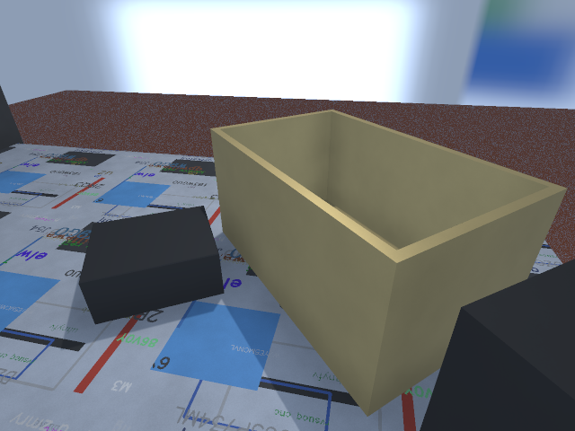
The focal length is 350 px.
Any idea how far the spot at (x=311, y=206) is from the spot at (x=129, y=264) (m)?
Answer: About 0.17 m
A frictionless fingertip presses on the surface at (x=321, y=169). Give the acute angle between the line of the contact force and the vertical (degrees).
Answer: About 90°
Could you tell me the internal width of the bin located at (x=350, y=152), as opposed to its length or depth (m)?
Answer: About 0.14 m
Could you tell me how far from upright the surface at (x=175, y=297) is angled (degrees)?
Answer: About 0°
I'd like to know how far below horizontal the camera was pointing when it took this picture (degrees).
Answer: About 30°
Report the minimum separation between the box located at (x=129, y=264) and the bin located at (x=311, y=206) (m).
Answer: About 0.02 m
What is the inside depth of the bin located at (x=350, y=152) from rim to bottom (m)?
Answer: About 0.12 m
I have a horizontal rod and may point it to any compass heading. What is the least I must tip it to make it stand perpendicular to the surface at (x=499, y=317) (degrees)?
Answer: About 90°
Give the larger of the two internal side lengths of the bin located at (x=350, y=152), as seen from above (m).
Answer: About 0.24 m
